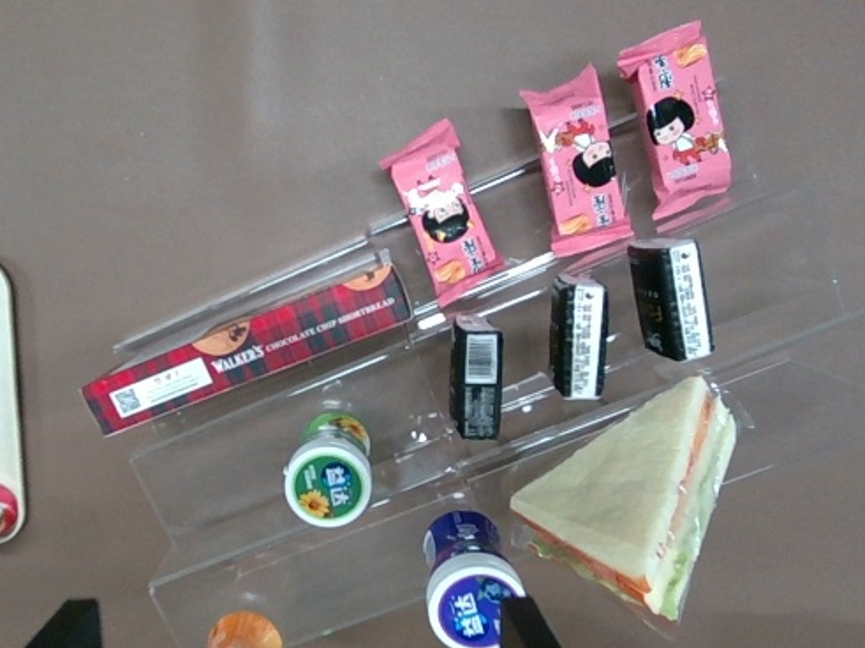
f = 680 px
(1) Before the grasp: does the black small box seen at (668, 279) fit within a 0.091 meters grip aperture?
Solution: yep
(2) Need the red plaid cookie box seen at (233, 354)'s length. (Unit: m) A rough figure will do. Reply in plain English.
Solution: The real-world length of the red plaid cookie box seen at (233, 354) comes to approximately 0.24 meters.
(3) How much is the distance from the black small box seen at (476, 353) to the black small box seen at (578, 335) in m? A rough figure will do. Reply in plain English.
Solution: Measured point to point, the black small box seen at (476, 353) and the black small box seen at (578, 335) are 0.06 meters apart.
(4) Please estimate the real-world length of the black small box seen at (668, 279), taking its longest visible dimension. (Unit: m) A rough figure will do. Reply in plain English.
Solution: From one end to the other, the black small box seen at (668, 279) is roughly 0.08 meters.
